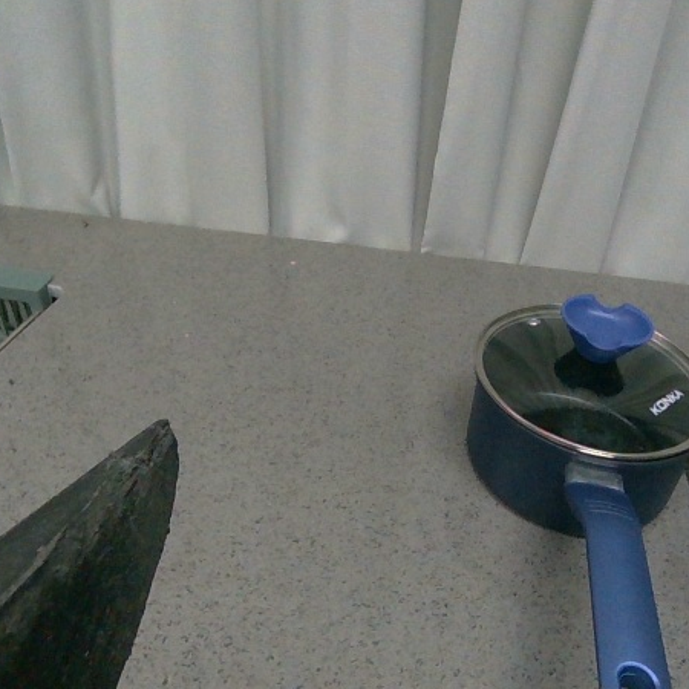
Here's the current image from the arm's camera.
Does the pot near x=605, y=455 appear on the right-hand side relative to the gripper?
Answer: yes
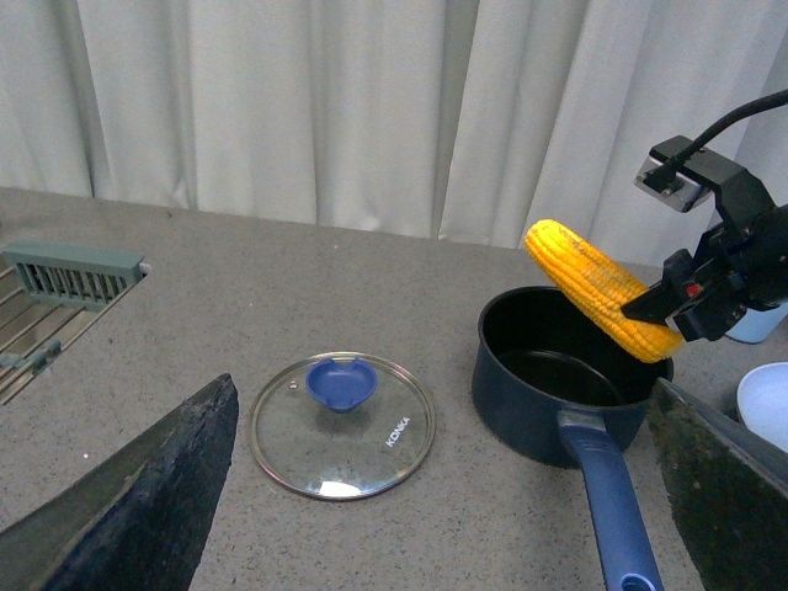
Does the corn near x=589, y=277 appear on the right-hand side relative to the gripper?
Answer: yes
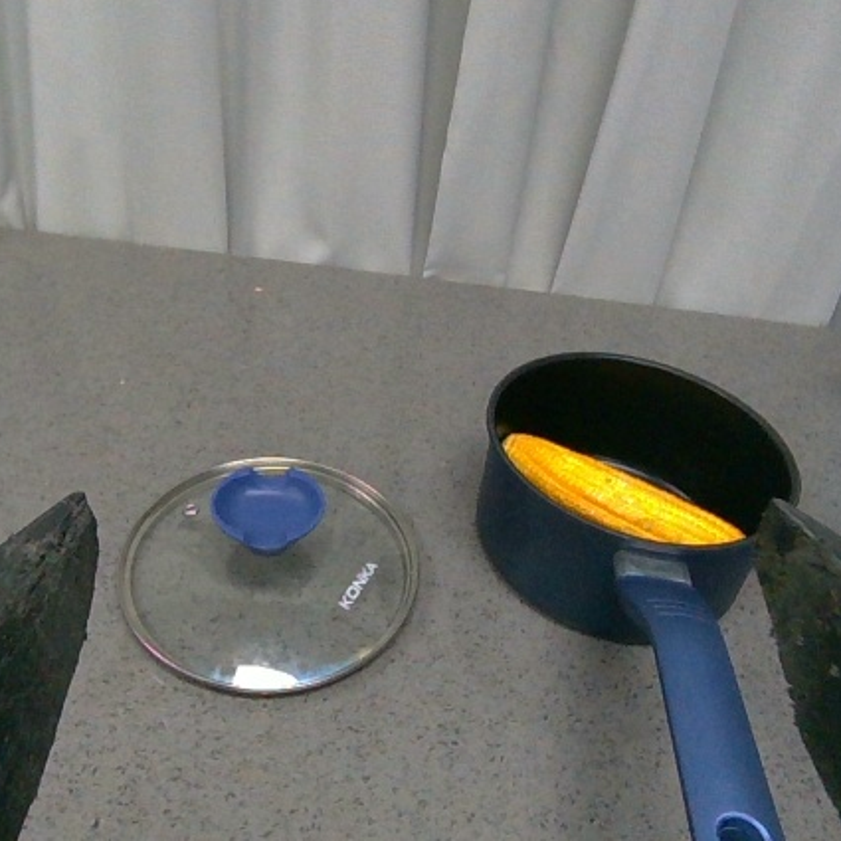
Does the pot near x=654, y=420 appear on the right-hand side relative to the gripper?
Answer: yes
